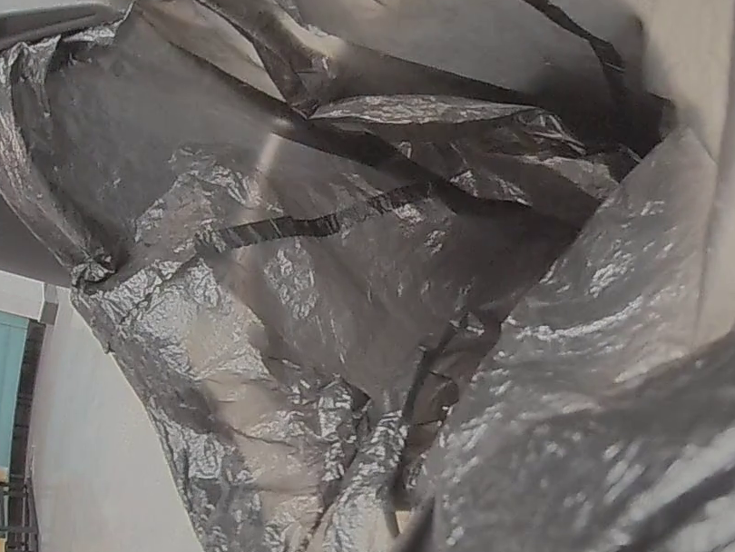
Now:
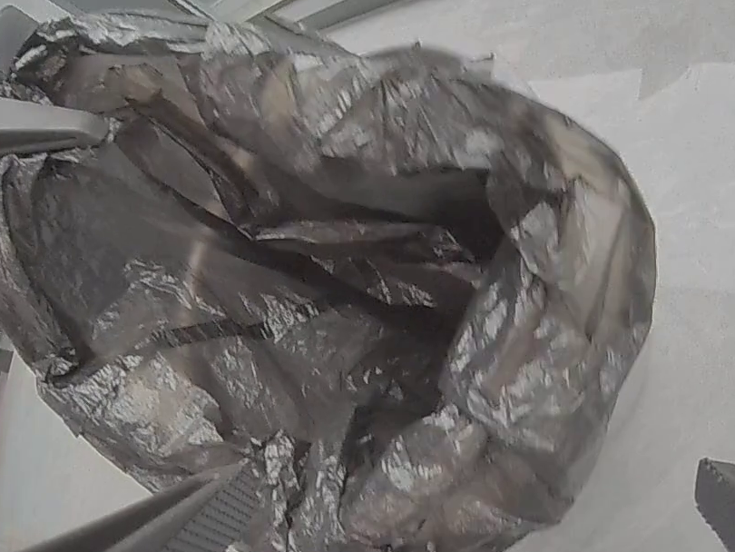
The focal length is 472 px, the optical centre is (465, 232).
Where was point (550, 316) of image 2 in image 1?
moved
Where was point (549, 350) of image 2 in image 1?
moved
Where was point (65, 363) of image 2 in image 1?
moved
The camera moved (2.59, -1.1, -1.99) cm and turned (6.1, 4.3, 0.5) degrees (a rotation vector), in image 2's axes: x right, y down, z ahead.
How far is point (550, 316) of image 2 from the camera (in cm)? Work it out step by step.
In image 1: it moved, so can't triangulate
Depth ≈ 12.1 cm
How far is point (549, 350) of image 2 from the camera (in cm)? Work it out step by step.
In image 1: it moved, so can't triangulate
Depth ≈ 12.0 cm
